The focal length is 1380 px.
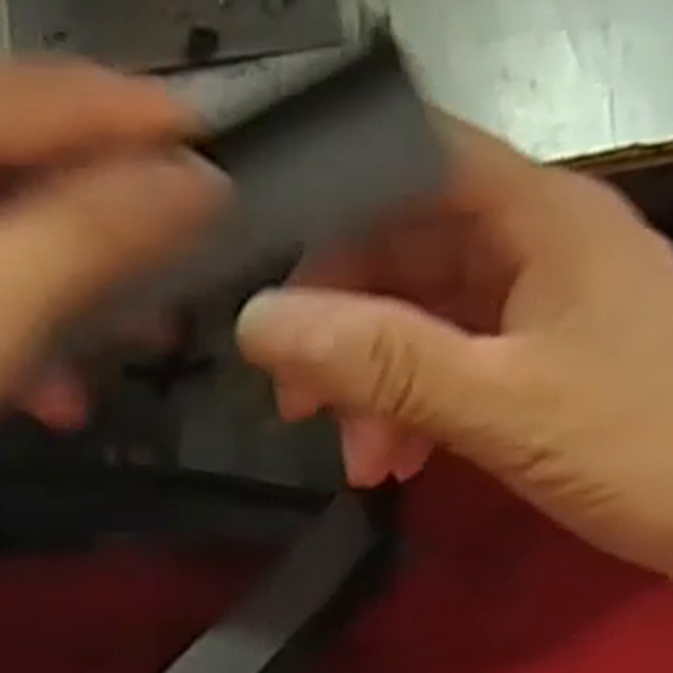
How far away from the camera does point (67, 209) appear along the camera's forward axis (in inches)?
10.06

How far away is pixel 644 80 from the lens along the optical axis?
37.4cm

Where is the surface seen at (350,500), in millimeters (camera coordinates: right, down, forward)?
(5, 62, 522)

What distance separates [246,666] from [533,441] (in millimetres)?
250

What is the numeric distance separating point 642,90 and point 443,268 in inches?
4.14

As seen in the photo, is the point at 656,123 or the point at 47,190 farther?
the point at 656,123

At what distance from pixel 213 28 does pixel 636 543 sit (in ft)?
0.634

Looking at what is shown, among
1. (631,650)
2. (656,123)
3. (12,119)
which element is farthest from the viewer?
(631,650)

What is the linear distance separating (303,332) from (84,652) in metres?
0.292

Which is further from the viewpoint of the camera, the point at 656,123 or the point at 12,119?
the point at 656,123

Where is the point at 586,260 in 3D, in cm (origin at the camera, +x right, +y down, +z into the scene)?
(5.0, -1.5, 27.3)

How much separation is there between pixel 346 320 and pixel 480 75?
0.138 m

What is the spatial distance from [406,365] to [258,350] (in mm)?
29

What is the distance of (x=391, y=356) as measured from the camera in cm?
26.7

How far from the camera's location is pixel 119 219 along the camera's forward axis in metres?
0.260

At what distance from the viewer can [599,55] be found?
1.241 feet

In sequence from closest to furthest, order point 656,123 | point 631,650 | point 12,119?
point 12,119
point 656,123
point 631,650

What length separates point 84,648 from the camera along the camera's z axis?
0.519 m

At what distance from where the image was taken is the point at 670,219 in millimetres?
613

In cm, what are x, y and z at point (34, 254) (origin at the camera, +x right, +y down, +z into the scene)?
(-5.4, -1.5, 25.0)

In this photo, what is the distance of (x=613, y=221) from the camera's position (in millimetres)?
274

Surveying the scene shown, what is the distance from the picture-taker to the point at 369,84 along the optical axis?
267 mm
